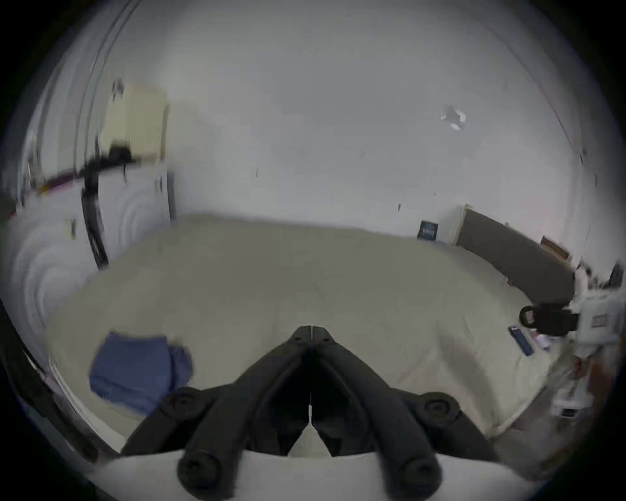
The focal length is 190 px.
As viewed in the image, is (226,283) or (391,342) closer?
(391,342)

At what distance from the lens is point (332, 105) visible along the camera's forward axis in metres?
0.888

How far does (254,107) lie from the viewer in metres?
0.868

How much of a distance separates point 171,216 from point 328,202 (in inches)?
46.30

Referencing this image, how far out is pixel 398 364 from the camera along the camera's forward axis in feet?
1.077

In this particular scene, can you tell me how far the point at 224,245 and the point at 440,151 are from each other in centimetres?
150.2

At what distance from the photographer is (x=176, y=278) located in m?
0.475

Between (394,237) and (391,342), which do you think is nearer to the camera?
(391,342)

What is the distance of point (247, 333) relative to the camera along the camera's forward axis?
365 millimetres

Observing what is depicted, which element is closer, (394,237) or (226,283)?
(226,283)

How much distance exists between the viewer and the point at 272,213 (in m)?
1.169

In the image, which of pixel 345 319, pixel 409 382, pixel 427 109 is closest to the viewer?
pixel 409 382

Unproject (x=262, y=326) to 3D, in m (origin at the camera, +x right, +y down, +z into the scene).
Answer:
(-0.116, 0.172, 0.393)

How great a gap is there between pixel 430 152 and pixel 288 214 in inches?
43.44

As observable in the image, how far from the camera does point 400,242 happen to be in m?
1.125

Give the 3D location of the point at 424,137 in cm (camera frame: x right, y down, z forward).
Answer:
(77.0, -78.3, 96.8)

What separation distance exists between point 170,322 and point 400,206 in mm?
1362

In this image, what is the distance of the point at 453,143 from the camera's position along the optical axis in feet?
3.172

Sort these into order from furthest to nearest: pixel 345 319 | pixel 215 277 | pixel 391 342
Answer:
pixel 215 277, pixel 345 319, pixel 391 342

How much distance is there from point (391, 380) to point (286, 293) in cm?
35.3

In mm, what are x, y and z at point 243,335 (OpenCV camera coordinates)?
(-152, 183, 357)

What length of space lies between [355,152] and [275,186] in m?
0.544

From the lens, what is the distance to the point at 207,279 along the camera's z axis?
1.653 ft
